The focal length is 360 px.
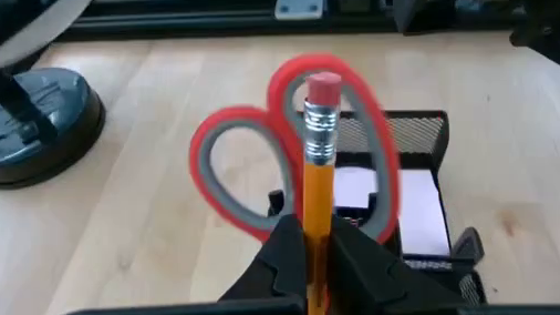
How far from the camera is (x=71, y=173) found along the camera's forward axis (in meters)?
0.303

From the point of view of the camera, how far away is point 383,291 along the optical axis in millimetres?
62

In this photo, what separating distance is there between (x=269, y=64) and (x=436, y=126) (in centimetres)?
18.6

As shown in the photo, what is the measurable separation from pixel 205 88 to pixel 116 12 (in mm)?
182

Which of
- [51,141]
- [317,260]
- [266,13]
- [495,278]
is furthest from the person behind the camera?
[266,13]

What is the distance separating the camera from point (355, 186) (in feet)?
0.857

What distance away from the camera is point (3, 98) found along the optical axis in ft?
1.044

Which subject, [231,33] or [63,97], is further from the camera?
[231,33]

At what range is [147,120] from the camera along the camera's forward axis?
335mm

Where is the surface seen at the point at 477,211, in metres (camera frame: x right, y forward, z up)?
(0.136, 0.243, -0.037)

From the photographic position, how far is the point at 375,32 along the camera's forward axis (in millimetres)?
378

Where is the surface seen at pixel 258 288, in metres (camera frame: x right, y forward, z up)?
(-0.004, 0.063, -0.023)

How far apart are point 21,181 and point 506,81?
0.425m

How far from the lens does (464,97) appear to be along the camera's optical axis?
310 millimetres

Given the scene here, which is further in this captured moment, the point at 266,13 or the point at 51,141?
the point at 266,13

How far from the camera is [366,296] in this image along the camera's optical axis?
2.51 inches

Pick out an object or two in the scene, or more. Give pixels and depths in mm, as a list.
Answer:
- orange pencil (319, 172): 85 mm

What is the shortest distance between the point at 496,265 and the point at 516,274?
12 mm
